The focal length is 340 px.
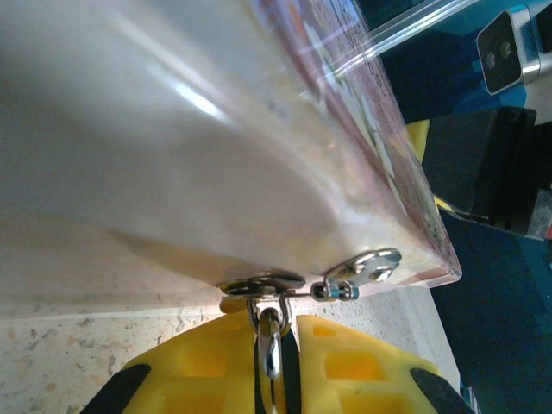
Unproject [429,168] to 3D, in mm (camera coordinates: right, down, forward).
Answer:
(86, -21, 187)

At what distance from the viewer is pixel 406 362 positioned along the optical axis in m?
0.064

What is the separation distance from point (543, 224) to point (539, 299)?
57.6 cm

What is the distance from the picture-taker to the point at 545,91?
0.612 ft

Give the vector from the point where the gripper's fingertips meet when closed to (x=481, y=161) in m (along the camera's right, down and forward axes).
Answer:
(0.112, -0.059, 0.090)

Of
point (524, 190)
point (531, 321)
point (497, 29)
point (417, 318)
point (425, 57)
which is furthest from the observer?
point (425, 57)

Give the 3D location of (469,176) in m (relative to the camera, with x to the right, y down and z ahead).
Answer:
(0.107, -0.017, 0.184)

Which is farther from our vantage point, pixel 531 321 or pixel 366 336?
pixel 531 321

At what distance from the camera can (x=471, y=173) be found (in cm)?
18.4

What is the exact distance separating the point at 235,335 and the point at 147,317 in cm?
4.5

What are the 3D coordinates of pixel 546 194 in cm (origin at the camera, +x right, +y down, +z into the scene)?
(13.1, -0.6, 16.0)

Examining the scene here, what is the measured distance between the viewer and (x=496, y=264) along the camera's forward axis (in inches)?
24.87

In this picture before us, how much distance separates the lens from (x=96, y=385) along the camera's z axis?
86 mm

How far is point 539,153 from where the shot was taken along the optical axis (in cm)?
17.1

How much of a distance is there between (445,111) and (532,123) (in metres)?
0.568

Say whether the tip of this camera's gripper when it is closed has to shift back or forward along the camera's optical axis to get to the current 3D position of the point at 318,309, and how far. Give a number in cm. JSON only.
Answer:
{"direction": "forward", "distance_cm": 11.6}

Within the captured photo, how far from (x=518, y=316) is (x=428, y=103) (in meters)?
0.449

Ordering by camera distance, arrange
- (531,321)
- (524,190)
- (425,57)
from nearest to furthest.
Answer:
(524,190) → (531,321) → (425,57)

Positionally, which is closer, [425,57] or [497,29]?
[497,29]

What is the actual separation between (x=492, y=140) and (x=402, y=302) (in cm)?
27.5

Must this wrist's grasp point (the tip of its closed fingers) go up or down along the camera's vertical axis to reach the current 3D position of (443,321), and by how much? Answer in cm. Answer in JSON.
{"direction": "down", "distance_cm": 19.7}

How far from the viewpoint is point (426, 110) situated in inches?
27.80

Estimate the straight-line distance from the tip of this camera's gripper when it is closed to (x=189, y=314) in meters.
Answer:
0.043

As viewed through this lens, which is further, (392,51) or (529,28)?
(392,51)

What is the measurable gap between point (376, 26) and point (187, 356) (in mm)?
808

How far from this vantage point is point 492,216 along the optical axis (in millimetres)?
188

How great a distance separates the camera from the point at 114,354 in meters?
0.093
